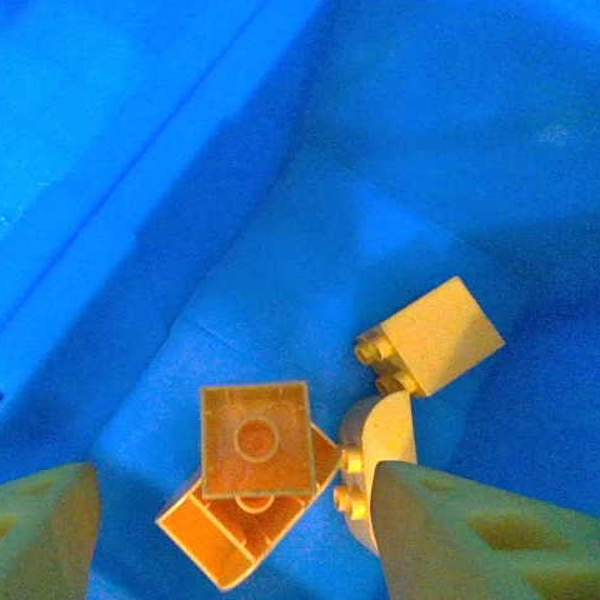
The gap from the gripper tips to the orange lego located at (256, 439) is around five centimetres.
